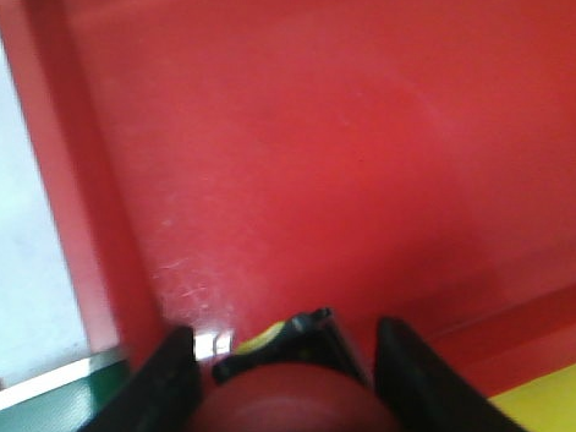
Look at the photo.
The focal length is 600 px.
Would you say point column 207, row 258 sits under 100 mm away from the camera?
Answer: no
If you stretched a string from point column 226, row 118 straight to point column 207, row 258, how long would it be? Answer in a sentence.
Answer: It's about 66 mm.
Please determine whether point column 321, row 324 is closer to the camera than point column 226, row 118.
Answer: yes
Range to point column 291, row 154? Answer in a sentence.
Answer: I'd estimate 276 mm.
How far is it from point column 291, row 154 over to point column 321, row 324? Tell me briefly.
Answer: approx 156 mm
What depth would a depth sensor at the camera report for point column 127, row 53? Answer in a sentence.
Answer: The camera is 282 mm from point column 127, row 53.
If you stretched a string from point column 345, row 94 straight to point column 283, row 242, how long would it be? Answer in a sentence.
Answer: That's roughly 76 mm.
